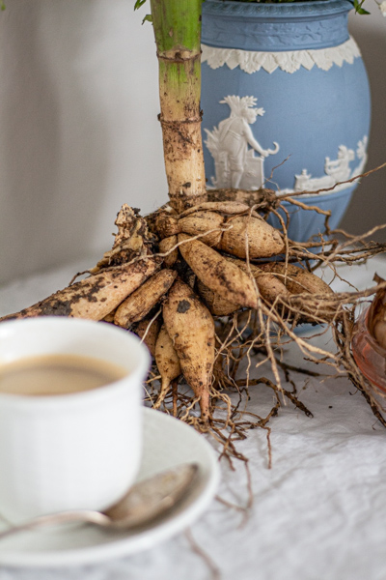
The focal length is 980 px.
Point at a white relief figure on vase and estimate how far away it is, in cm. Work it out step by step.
Pixel: (238, 146)
Edge pixels: (237, 188), (238, 97)
Size in pixels = √((238 − 237)² + (188 − 97)²) = 91 px
Physical size ≈ 6.5 cm
Depth = focal length × physical size ÷ size in pixels = 980 × 6.5 ÷ 91 = 70.0 cm
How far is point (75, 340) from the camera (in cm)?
49.9
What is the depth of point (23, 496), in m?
0.468
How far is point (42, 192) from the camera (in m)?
0.846
